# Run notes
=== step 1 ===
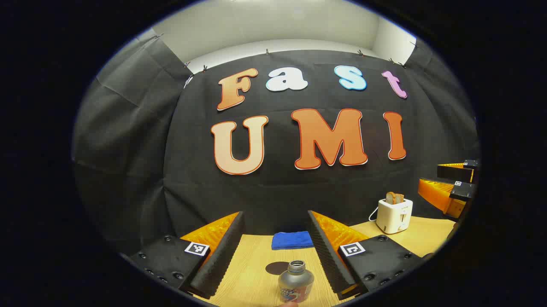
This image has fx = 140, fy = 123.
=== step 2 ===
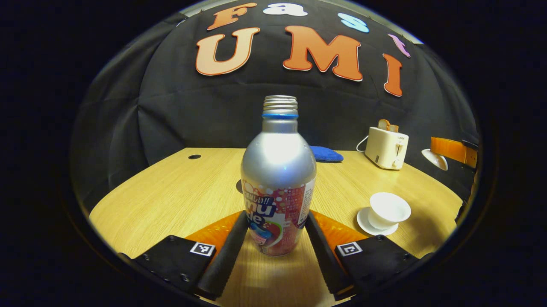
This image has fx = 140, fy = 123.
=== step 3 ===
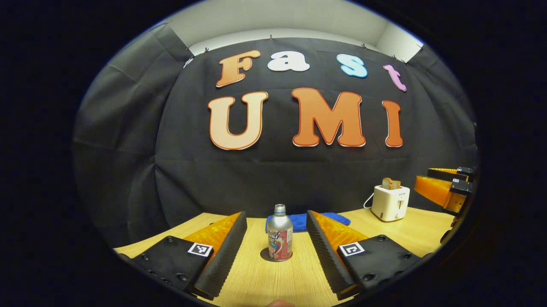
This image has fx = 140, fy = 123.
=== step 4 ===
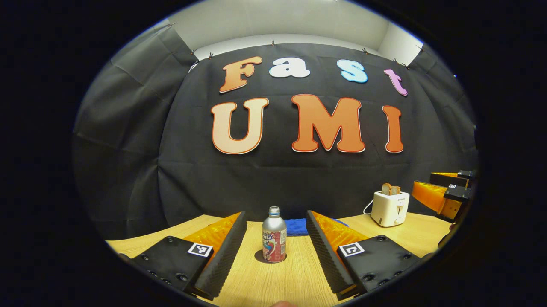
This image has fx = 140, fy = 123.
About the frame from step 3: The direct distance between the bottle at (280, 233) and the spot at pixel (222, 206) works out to 447 millimetres.
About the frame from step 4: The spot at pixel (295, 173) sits 591 millimetres from the camera.
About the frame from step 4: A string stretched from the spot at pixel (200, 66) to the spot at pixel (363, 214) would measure 1596 millimetres.
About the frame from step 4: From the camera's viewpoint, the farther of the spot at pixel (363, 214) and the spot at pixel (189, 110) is the spot at pixel (189, 110).
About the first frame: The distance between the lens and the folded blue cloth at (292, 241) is 482 millimetres.
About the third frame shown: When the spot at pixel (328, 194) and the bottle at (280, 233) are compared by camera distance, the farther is the spot at pixel (328, 194).
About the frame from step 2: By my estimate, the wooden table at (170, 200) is 218 millimetres from the camera.
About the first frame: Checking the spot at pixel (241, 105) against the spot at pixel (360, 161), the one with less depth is the spot at pixel (360, 161).
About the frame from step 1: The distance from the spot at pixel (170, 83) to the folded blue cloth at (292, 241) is 1391 millimetres.
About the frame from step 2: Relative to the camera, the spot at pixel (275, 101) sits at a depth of 93 millimetres.
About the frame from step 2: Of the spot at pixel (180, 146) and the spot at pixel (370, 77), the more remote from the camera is the spot at pixel (180, 146).
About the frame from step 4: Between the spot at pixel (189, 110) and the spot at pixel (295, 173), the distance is 735 millimetres.
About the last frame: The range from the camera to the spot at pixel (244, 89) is 658 millimetres.
